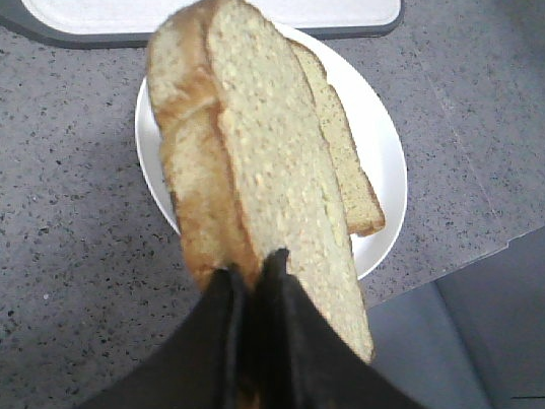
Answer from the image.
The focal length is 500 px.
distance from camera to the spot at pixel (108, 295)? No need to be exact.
About 251 millimeters.
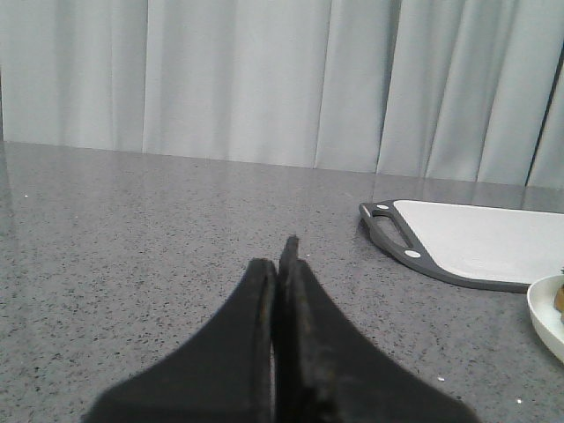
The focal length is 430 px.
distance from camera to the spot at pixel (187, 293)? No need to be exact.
About 341 millimeters.
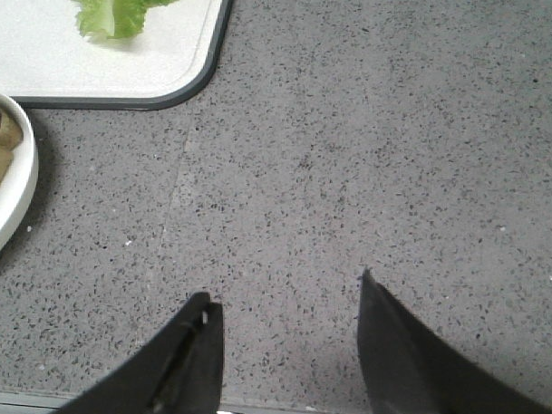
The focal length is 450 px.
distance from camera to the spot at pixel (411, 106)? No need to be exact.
About 302 millimeters.
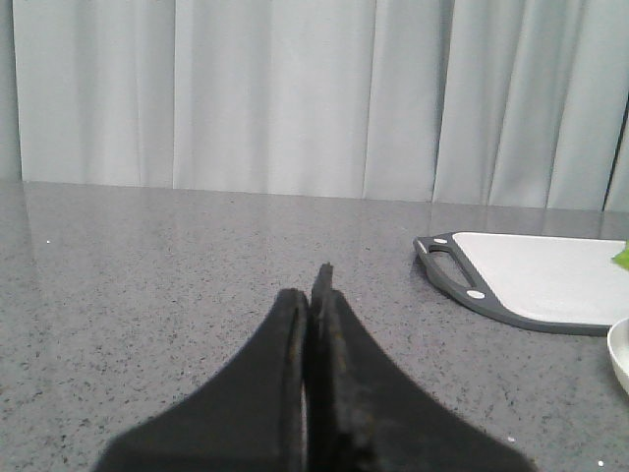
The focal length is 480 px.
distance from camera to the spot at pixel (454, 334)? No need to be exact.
About 374 millimeters.
